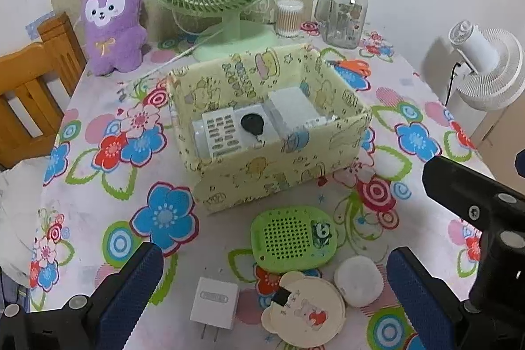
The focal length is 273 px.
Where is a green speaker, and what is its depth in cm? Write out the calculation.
Pixel: (292, 239)
Opposite edges: (251, 244), (337, 232)
Apparent span = sqrt((337 - 251)**2 + (244 - 232)**2) = 87 px
Actual span ~ 9.5 cm
Depth = focal length * actual span / apparent span = 273 * 9.5 / 87 = 29.8 cm
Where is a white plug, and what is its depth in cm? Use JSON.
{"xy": [214, 307], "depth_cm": 22.2}
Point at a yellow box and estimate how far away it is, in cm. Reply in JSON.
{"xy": [270, 141], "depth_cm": 23.8}
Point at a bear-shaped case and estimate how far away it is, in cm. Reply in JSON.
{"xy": [305, 311], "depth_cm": 23.6}
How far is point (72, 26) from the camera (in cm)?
42.4
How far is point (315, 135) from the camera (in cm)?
25.1
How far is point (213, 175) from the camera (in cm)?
23.4
